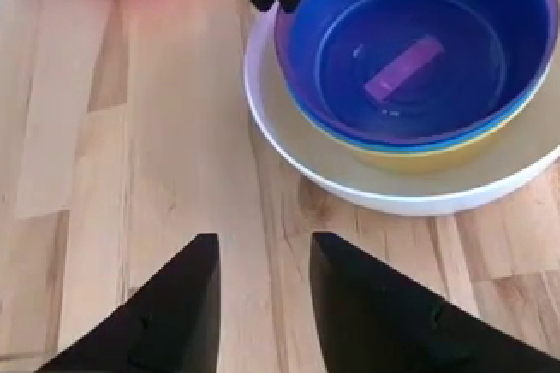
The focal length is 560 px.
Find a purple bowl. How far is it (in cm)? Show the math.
Position in the image: (432, 120)
Edges: (276, 29), (557, 29)
Apparent span = 557 − 276 = 281 px
Real span ≈ 11.9 cm
Depth = focal length × real span / apparent span = 560 × 11.9 / 281 = 23.7 cm
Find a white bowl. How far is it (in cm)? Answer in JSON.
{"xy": [442, 192], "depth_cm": 22.0}
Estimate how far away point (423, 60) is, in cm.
27.5
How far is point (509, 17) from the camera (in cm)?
25.5
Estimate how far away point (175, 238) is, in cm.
31.7
